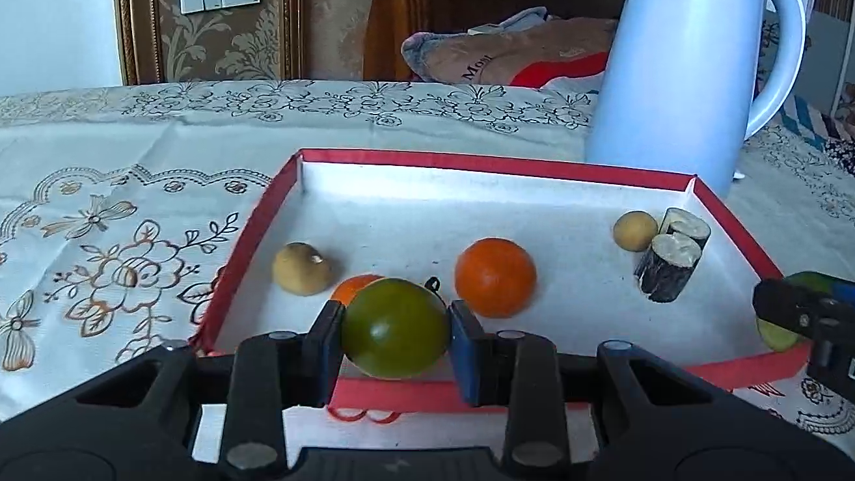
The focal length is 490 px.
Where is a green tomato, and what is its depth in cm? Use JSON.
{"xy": [395, 321], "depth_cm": 13.7}
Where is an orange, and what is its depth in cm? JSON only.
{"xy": [496, 274], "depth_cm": 24.3}
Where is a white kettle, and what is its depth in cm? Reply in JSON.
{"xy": [677, 107], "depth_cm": 34.8}
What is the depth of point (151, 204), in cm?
34.0
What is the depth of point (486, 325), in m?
0.25
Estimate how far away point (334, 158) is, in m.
0.35
